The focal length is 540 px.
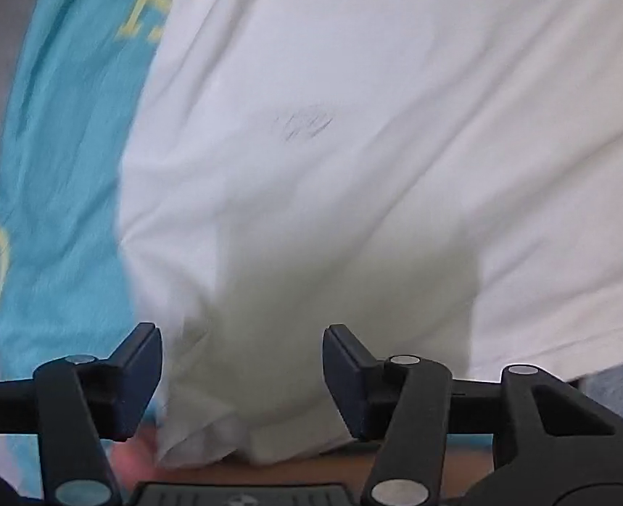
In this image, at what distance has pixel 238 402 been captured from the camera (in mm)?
261

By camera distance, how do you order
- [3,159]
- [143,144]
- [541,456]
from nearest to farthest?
[541,456]
[143,144]
[3,159]

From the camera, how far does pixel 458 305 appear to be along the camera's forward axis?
282 millimetres

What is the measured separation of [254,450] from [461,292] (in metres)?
0.134

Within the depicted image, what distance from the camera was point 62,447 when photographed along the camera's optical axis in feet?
0.223

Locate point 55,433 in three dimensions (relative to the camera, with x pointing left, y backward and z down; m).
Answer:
(0.037, -0.072, 0.028)

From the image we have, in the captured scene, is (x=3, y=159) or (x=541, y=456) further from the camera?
(x=3, y=159)

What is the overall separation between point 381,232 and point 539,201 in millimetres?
94

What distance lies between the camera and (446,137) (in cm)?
28.5

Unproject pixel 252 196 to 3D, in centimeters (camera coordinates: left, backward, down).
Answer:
(3.0, -27.4, -2.8)

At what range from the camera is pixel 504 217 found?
285 mm

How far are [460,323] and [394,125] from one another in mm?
111

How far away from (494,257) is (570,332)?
65 mm

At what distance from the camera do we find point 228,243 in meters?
0.271

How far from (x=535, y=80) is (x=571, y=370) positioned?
16.8 centimetres

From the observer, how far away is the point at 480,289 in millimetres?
283

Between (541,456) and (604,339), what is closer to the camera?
(541,456)

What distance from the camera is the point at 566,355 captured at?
0.279 m

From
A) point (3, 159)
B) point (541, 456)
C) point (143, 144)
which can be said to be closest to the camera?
point (541, 456)

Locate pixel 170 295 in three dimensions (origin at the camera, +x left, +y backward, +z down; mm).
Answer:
(70, -263, 22)

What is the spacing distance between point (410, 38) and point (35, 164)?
24.1cm

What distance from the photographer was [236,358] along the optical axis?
0.865 feet
